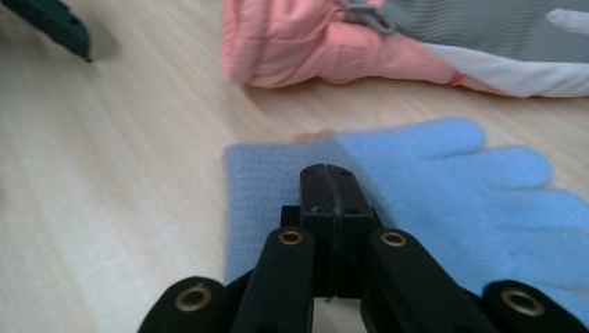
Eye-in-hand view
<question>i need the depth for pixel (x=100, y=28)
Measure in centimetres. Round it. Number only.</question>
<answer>18</answer>
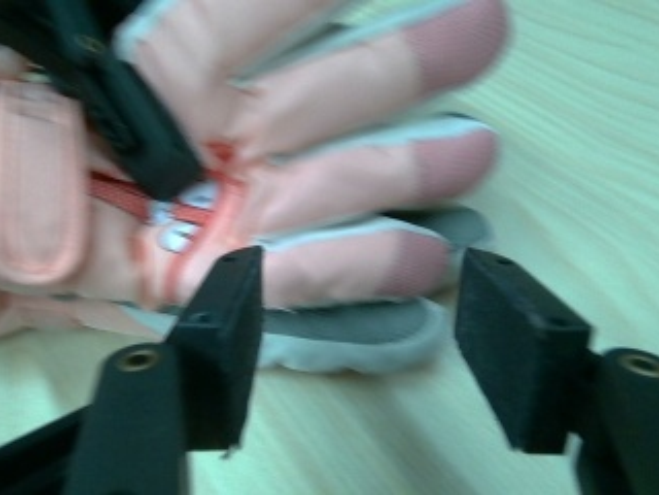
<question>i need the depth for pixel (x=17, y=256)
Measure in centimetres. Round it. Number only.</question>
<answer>13</answer>
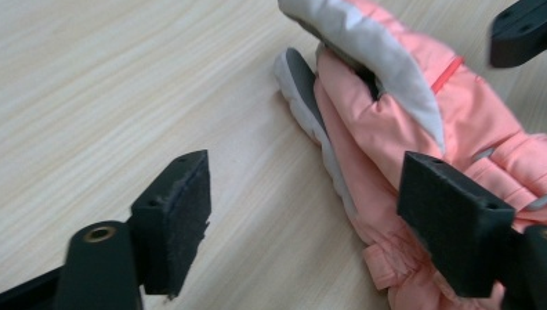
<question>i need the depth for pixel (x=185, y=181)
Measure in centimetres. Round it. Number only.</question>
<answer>8</answer>
